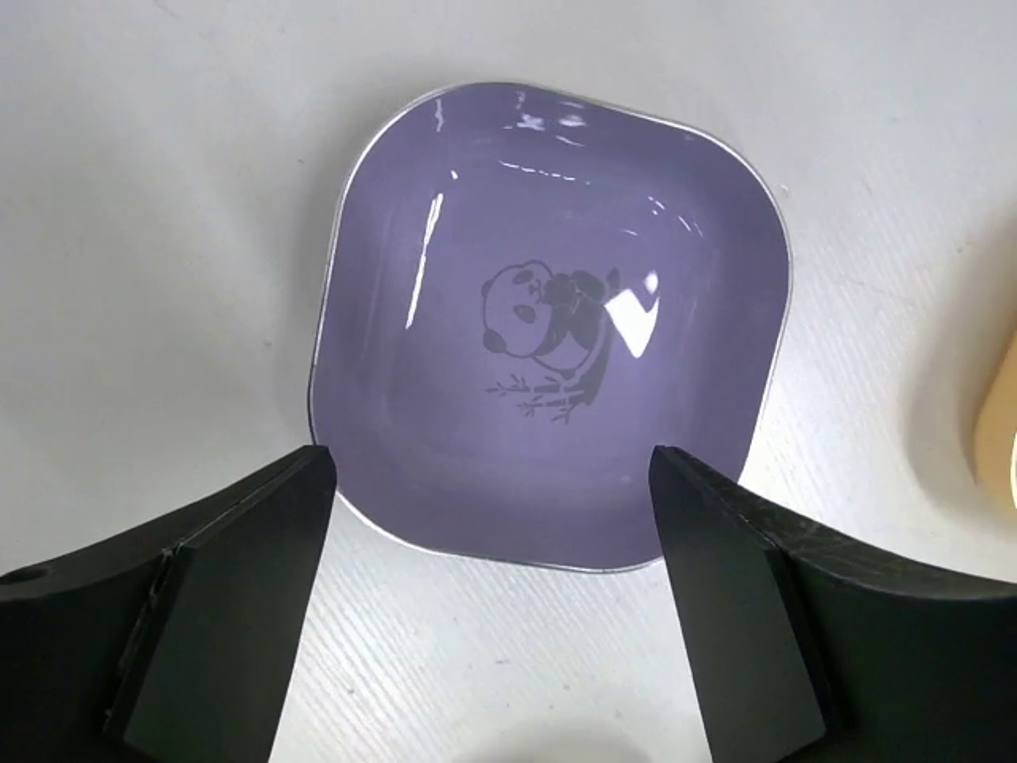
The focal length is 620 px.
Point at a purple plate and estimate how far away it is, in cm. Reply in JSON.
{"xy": [556, 293], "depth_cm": 22.2}
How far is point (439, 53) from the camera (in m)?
0.203
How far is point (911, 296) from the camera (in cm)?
24.3
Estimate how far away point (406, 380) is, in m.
0.218
